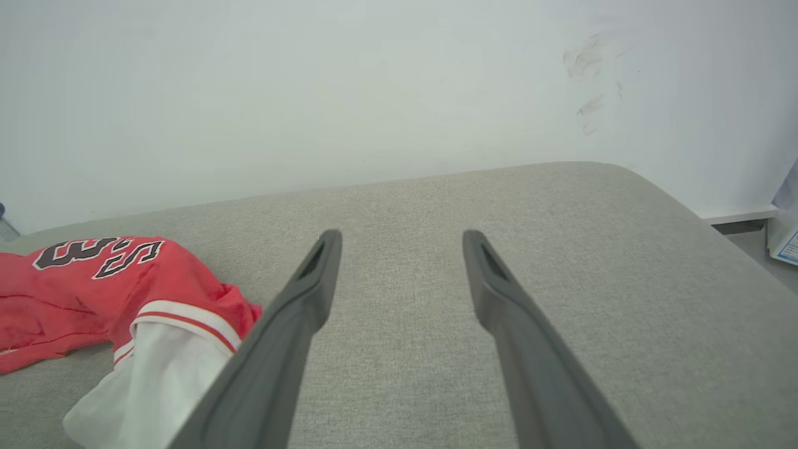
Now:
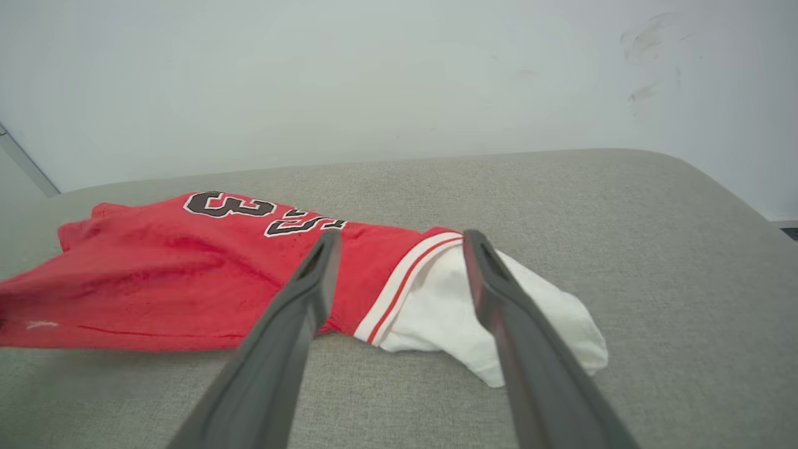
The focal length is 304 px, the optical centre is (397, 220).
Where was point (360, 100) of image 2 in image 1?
[322, 127]
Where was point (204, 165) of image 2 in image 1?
[169, 198]
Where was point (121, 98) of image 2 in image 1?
[79, 136]
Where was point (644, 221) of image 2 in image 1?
[587, 233]
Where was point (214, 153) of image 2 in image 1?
[179, 185]
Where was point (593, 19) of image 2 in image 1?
[536, 41]
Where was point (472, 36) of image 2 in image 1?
[425, 62]
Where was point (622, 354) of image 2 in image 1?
hidden
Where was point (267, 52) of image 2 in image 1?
[226, 85]
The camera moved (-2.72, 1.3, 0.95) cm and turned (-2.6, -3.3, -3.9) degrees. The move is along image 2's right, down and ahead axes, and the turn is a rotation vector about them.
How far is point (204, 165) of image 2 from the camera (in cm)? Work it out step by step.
Same point in image 1: (169, 198)
Lens distortion: small
With the camera's turn undone = (169, 198) rotated by (2.6, 3.3, 3.9) degrees = (197, 171)
Parallax in x = 197 - 204 = -7 px, too small to triangulate
Depth by eye: about 67.9 cm
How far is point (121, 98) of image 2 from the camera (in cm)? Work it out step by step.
Same point in image 1: (79, 136)
Lens distortion: too large to triangulate
Depth by eye: about 60.4 cm
